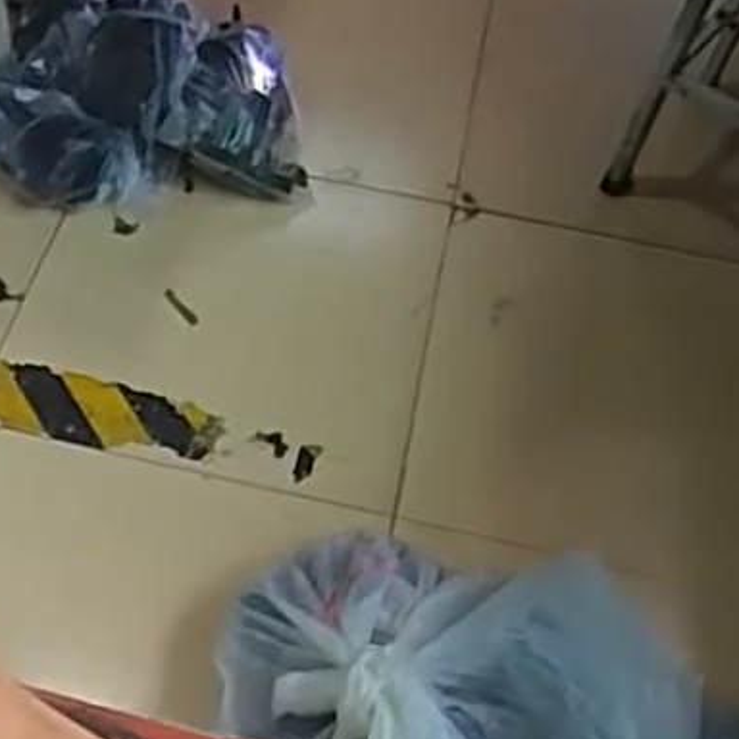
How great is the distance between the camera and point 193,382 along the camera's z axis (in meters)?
1.390

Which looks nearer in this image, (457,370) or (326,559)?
(326,559)

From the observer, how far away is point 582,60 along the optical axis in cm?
179.4

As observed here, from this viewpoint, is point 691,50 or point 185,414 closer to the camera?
point 185,414

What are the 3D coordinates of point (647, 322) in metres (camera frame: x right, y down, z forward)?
(0.344, -0.060, 1.522)

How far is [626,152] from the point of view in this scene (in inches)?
62.48

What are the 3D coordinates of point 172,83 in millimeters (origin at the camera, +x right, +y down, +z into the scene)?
(-253, -367, 1510)

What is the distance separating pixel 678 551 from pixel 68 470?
67.0 centimetres

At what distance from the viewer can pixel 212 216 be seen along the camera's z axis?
1.539 meters

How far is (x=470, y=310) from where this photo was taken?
1.512m

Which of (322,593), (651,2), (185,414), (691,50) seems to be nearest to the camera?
(322,593)

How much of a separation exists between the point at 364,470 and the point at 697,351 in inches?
17.67

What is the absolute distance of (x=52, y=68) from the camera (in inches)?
60.06

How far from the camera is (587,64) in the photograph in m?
1.784

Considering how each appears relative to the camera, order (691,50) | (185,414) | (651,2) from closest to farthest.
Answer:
(185,414)
(691,50)
(651,2)

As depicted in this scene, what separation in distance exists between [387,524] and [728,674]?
373 millimetres

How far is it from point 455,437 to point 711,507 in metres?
0.289

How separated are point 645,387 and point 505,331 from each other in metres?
0.179

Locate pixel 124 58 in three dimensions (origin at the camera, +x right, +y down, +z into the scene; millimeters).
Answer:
(-317, -403, 1516)

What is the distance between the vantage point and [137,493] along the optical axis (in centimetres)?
129.9

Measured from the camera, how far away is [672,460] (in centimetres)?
140.4

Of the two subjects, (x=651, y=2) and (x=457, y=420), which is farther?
(x=651, y=2)

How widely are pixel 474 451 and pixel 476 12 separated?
80.4 centimetres
